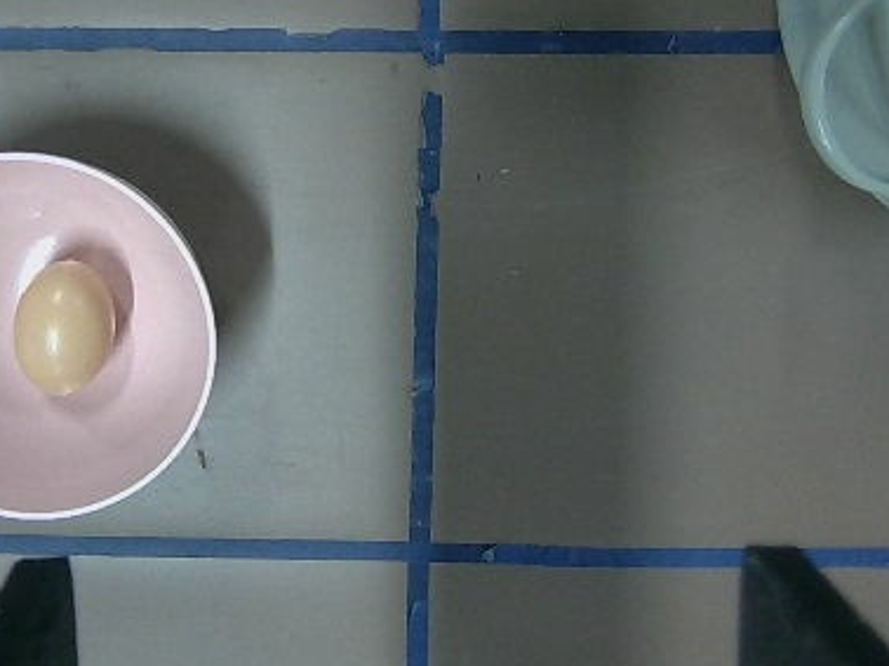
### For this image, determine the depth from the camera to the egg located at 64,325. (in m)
0.458 metres

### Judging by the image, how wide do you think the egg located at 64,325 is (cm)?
4.2 centimetres

